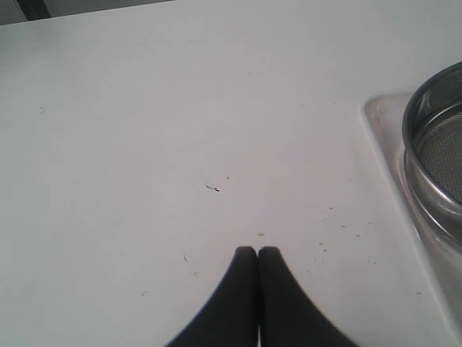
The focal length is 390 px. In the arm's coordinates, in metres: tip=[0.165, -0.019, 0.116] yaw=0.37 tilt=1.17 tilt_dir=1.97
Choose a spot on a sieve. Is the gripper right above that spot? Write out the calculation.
Sieve: at (441, 198)
Where the gripper would land: below the picture
Offset right in the picture ~ 0.107 m
Offset up in the picture ~ 0.095 m
Picture right, in the arm's axes = (cos(yaw), sin(yaw)) = (cos(0.37), sin(0.37)) = (0.932, 0.362)
Picture up, in the arm's axes = (-sin(yaw), cos(yaw)) = (-0.362, 0.932)
Move = offset right * picture right + offset up * picture up = 0.107 * (0.932, 0.362) + 0.095 * (-0.362, 0.932) = (0.065, 0.127) m
Goal = tip + move = (0.165, -0.019) + (0.065, 0.127) = (0.230, 0.108) m
Distance to move = sqrt(0.065**2 + 0.127**2) = 0.143 m
Lined up (within 0.02 m)? 0.143 >= 0.02, so no
